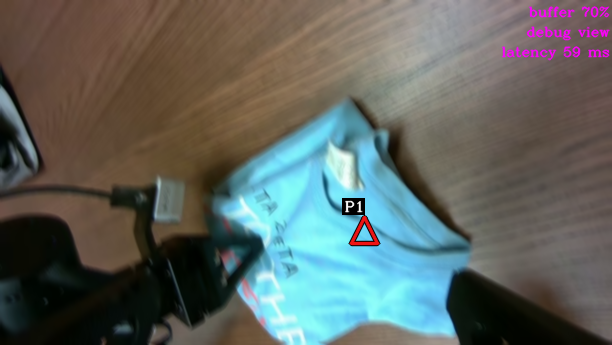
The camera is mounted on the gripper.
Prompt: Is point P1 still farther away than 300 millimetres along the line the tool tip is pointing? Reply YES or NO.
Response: NO

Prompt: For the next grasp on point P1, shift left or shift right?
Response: right

